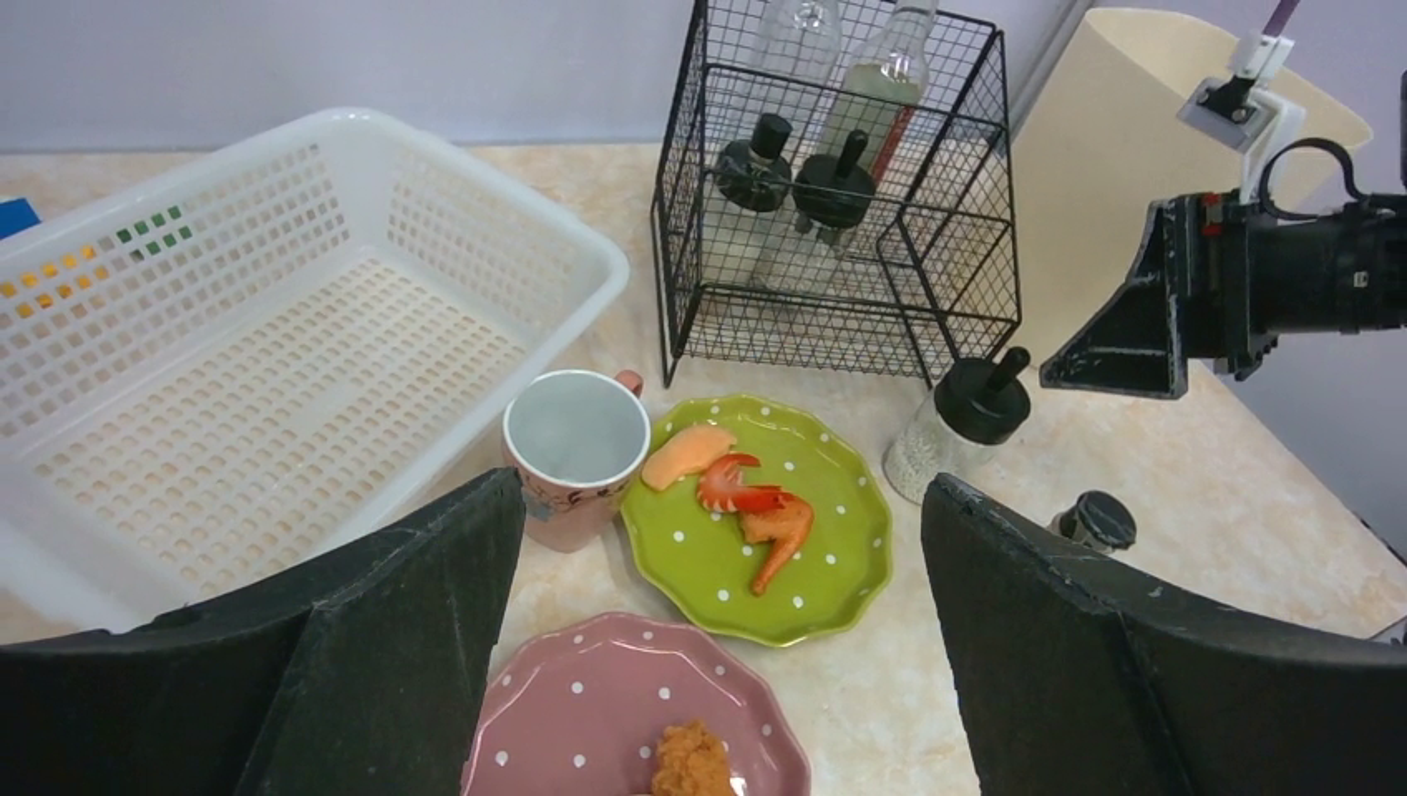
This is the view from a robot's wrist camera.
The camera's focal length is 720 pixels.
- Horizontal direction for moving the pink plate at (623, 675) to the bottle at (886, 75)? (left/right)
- right
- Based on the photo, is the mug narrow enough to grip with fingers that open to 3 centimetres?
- no
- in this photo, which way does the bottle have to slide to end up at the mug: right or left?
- left
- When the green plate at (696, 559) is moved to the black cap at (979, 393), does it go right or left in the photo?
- right
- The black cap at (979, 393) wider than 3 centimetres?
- yes
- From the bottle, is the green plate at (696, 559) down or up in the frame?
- down
